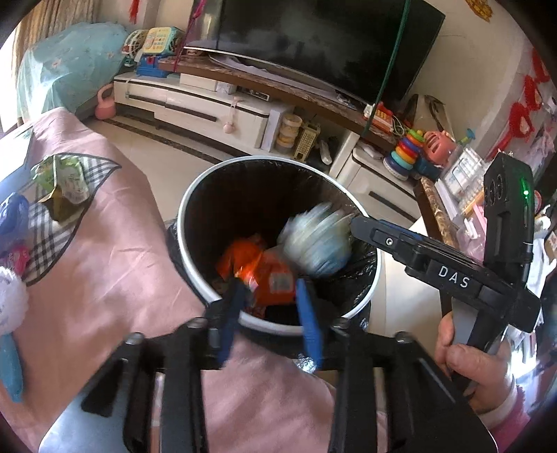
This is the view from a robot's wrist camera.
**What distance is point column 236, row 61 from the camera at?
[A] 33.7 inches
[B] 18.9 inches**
A

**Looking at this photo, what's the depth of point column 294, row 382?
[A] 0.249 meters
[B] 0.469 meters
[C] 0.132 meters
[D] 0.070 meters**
C

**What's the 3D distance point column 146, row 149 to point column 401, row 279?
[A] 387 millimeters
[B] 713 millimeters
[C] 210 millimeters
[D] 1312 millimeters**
D

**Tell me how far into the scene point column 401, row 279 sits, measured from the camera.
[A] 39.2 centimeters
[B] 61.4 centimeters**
B

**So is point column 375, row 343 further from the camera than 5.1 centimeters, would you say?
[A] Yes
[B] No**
A

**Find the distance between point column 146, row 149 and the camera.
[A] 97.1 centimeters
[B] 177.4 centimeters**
A

